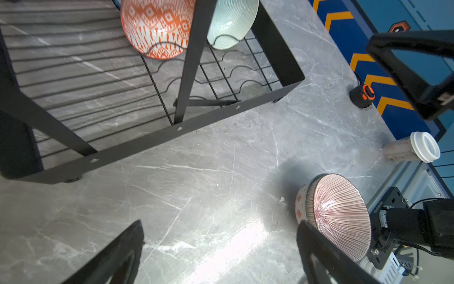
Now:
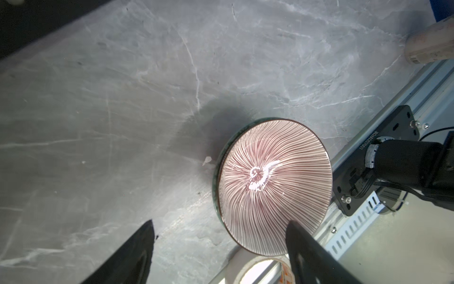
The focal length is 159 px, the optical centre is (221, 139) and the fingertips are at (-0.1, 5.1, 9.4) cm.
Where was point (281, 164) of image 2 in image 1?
[331, 207]
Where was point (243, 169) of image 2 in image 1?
[313, 206]
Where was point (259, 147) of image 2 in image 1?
[318, 193]
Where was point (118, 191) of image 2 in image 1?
[232, 209]
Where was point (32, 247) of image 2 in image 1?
[178, 239]
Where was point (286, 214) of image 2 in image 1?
[342, 242]
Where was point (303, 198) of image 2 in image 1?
[351, 231]
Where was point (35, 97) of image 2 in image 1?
[203, 143]
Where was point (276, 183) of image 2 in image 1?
[330, 221]
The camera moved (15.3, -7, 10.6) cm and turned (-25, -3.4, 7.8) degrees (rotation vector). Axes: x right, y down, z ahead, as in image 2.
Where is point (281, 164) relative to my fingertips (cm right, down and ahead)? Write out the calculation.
Match in image 1: (331, 207)
Lens distortion: small
With the camera's turn undone = (331, 207) rotated by (25, 3.4, -7.8) degrees = (341, 120)
Parallax in x = 341 − 281 = 60 px
Pixels from centre = 341 − 221 = 120 px
Depth = (focal length × move right − pixels from centre × move ahead) ÷ parallax = (159 × 15.3 − 120 × 10.6) ÷ 60 = (2432.7 − 1272) ÷ 60 = 1160.7 ÷ 60 = 19.3 cm
Right of the camera = (x − centre x) × depth ÷ focal length = (281 − 221) × 19.3 ÷ 159 = 7.3 cm
Down from the camera = (y − centre y) × depth ÷ focal length = (164 − 139) × 19.3 ÷ 159 = 3.0 cm
From the fingertips = (right, down, depth) − fingertips = (7.3, 3.0, 19.3) − (-0.1, 5.1, 9.4) = (7.4, -2.1, 9.9) cm
Between the fingers? no
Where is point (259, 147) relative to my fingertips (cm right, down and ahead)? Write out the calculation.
Match in image 1: (318, 193)
Lens distortion: small
With the camera's turn undone = (318, 193) rotated by (25, 3.4, -7.8) degrees = (330, 108)
Parallax in x = 330 − 259 = 71 px
Pixels from centre = 330 − 221 = 109 px
Depth = (focal length × move right − pixels from centre × move ahead) ÷ parallax = (159 × 15.3 − 109 × 10.6) ÷ 71 = (2432.7 − 1155.4) ÷ 71 = 1277.3 ÷ 71 = 18.0 cm
Right of the camera = (x − centre x) × depth ÷ focal length = (259 − 221) × 18.0 ÷ 159 = 4.3 cm
Down from the camera = (y − centre y) × depth ÷ focal length = (147 − 139) × 18.0 ÷ 159 = 0.9 cm
From the fingertips = (right, down, depth) − fingertips = (4.3, 0.9, 18.0) − (-0.1, 5.1, 9.4) = (4.4, -4.2, 8.6) cm
Between the fingers? no
